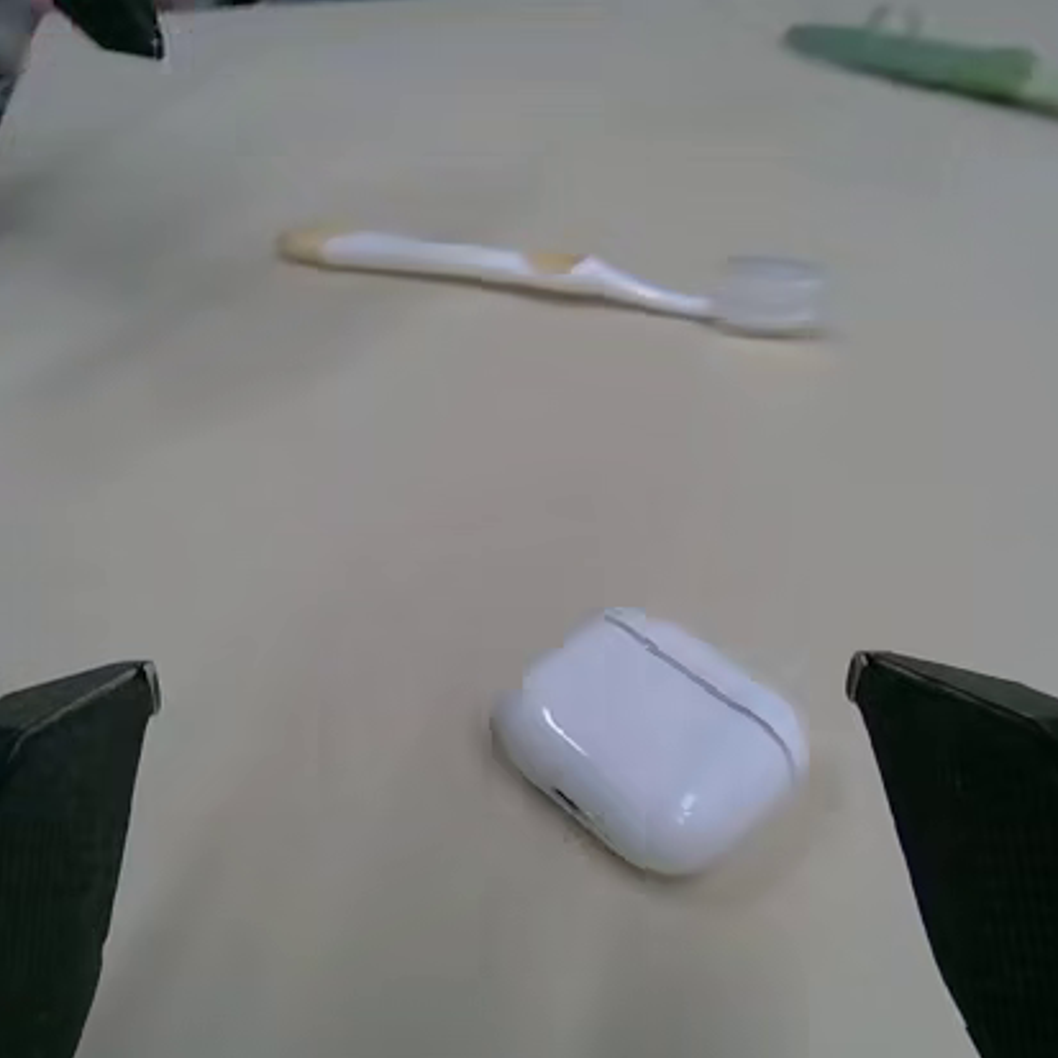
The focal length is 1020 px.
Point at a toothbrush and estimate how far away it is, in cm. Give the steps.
Pixel: (769, 293)
Edges: (297, 263), (818, 300)
Apparent size = √((818 − 297)² + (300 − 263)²) = 522 px
Physical size ≈ 17.3 cm
Distance = focal length × physical size / apparent size = 1020 × 17.3 / 522 = 33.8 cm
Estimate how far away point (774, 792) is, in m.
0.171
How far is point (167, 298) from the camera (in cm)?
33.5
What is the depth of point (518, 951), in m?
0.172
